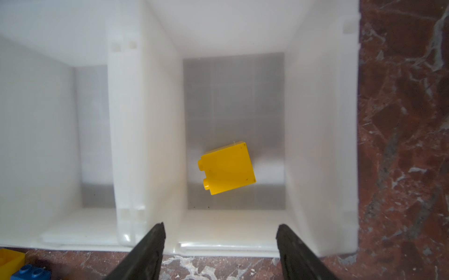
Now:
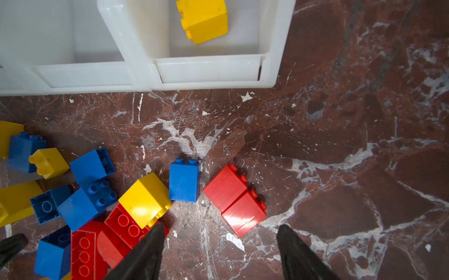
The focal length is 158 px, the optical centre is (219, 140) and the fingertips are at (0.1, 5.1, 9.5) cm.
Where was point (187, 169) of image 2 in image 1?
out of view
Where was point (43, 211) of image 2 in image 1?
out of view
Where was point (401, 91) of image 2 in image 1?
[441, 239]
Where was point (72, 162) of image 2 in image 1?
out of view
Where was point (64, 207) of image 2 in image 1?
out of view
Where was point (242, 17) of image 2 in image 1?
[265, 157]
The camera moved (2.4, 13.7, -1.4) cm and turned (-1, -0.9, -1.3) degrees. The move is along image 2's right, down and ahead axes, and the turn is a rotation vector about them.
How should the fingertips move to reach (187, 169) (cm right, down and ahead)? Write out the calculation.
Same point in image 1: out of view, so can't triangulate
Depth by eye ≈ 17.3 cm
Right of the camera ≈ -3.5 cm
Down from the camera ≈ 3.0 cm
Offset = (right, down, depth) - fingertips = (-3.5, 3.0, 17.3) - (0.1, 5.1, 9.5) = (-3.6, -2.1, 7.8) cm
Is that point where the fingertips would close? no
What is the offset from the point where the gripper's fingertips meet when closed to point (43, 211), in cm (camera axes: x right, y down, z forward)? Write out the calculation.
Same point in image 1: out of view, so can't triangulate
Depth by eye ≈ 19.5 cm
Right of the camera ≈ -21.8 cm
Down from the camera ≈ 8.3 cm
Offset = (right, down, depth) - fingertips = (-21.8, 8.3, 19.5) - (0.1, 5.1, 9.5) = (-21.9, 3.2, 10.0) cm
Is that point where the fingertips would close? no
